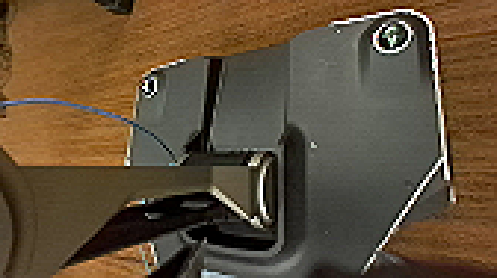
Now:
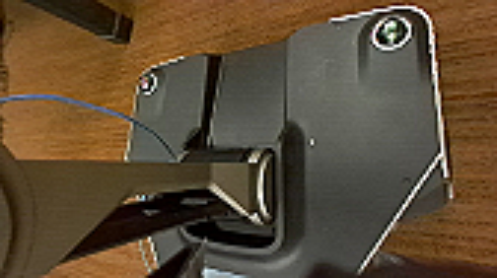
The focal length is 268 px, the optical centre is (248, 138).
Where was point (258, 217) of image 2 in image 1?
[259, 220]
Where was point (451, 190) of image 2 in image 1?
[452, 194]
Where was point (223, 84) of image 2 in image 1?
[223, 87]
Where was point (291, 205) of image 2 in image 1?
[292, 208]
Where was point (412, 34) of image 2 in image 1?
[413, 36]
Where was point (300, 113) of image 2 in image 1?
[300, 117]
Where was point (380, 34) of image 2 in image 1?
[381, 37]
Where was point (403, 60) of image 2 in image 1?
[404, 63]
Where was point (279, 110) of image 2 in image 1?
[279, 114]
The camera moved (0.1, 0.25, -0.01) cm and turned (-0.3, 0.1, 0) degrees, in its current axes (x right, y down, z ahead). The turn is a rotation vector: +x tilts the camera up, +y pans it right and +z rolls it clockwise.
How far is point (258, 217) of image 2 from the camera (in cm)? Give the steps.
Same point in image 1: (259, 220)
Lens distortion: small
Corrected for the turn = (259, 220) rotated by (0.3, -0.1, 0) degrees = (259, 218)
Parallax in x = 259 - 258 = 1 px, too small to triangulate
Depth: about 40.1 cm
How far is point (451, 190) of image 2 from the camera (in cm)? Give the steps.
Same point in image 1: (452, 194)
Lens distortion: small
Corrected for the turn = (452, 194) rotated by (0.3, -0.1, 0) degrees = (451, 192)
Parallax in y = 192 - 190 = 2 px, too small to triangulate
Depth: about 38.8 cm
